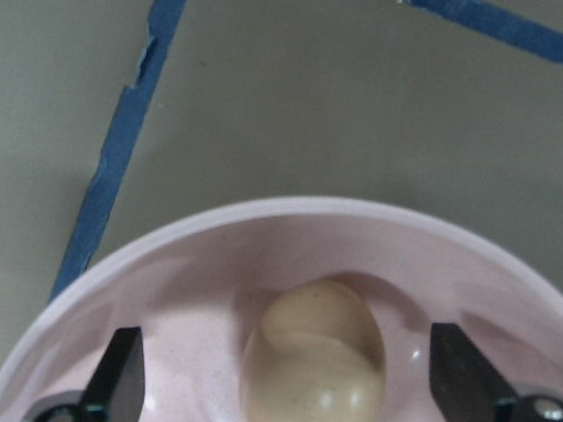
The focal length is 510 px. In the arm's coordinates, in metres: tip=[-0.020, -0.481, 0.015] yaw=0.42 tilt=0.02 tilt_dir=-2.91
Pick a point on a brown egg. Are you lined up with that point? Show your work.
Brown egg: at (312, 356)
Going straight down, the gripper lands at: (283, 342)
Gap right in the picture ~ 0.007 m
Gap up in the picture ~ 0.003 m
Picture right, in the arm's axes = (cos(yaw), sin(yaw)) = (cos(0.42), sin(0.42)) = (0.913, 0.408)
Picture up, in the arm's axes = (-sin(yaw), cos(yaw)) = (-0.408, 0.913)
Move = gap right * picture right + gap up * picture up = 0.007 * (0.913, 0.408) + 0.003 * (-0.408, 0.913) = (0.005, 0.006) m
New position = tip + move = (-0.020, -0.481) + (0.005, 0.006) = (-0.015, -0.475) m
Length of the move = sqrt(0.005**2 + 0.006**2) = 0.008 m
Lined up (within 0.02 m)? 0.008 < 0.02, so yes
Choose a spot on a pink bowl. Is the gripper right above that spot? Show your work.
Pink bowl: at (196, 267)
Going straight down, the gripper lands at: (283, 342)
Gap right in the picture ~ -0.027 m
Gap up in the picture ~ 0.022 m
Picture right, in the arm's axes = (cos(yaw), sin(yaw)) = (cos(0.42), sin(0.42)) = (0.913, 0.408)
Picture up, in the arm's axes = (-sin(yaw), cos(yaw)) = (-0.408, 0.913)
Move = gap right * picture right + gap up * picture up = -0.027 * (0.913, 0.408) + 0.022 * (-0.408, 0.913) = (-0.034, 0.009) m
New position = tip + move = (-0.020, -0.481) + (-0.034, 0.009) = (-0.054, -0.472) m
Length of the move = sqrt((-0.034)**2 + 0.009**2) = 0.035 m
Lined up (within 0.02 m)? 0.035 >= 0.02, so no
